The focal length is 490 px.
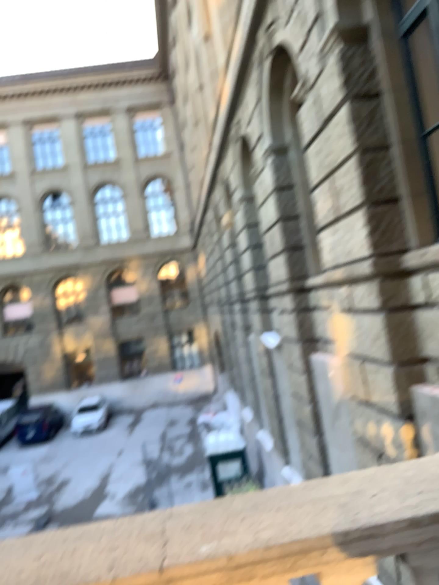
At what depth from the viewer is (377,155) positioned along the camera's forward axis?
4746 mm

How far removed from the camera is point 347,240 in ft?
16.3

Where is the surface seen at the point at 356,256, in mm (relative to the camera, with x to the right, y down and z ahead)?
(1347, -294, 4812)

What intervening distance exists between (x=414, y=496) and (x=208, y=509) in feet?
1.74

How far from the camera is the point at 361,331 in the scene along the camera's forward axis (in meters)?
4.90

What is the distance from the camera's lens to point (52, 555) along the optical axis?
1184 mm

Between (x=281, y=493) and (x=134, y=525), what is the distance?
1.32ft

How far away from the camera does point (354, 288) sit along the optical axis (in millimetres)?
4891

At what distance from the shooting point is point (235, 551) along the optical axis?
42.6 inches

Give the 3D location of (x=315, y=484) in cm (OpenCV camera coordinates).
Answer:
(27, 55, 137)

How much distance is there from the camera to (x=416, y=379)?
4.56 m

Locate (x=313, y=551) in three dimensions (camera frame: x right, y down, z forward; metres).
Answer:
(0.22, 0.61, 1.14)

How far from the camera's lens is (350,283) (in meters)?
4.96

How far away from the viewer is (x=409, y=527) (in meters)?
1.20
